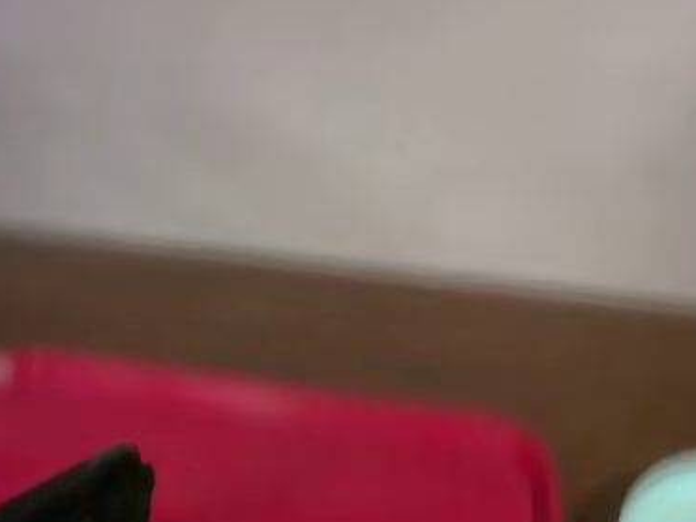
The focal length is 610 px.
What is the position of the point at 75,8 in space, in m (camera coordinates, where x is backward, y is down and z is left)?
(-0.647, -0.253, 0.268)

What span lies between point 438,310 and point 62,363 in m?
0.308

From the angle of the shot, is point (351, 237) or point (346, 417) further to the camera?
point (351, 237)

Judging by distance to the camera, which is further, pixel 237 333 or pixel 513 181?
pixel 513 181

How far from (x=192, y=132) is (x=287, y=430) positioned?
1.226 feet

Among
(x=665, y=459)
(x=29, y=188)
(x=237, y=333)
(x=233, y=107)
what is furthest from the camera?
(x=29, y=188)

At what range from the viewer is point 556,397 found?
1.453 feet

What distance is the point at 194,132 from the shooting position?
26.18 inches

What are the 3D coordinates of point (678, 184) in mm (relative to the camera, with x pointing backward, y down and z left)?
(-550, -74, -320)

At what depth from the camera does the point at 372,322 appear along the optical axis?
55.4 centimetres

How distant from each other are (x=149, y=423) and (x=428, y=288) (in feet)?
0.977

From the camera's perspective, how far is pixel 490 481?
14.22 inches

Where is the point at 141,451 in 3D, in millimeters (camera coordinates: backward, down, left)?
(-398, 118, 125)

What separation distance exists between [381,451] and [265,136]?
37.3 cm

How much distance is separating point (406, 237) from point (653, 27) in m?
0.311

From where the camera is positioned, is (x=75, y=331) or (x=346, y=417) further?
(x=75, y=331)

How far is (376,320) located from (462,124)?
0.680 ft

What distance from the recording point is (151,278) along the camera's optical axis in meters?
0.633

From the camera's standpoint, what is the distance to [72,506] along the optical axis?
82 mm

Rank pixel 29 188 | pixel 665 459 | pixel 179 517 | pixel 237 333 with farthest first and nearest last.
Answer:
pixel 29 188 → pixel 237 333 → pixel 665 459 → pixel 179 517

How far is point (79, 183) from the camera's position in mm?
725

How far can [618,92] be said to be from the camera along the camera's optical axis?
534 mm

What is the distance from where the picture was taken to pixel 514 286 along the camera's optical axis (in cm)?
62.3
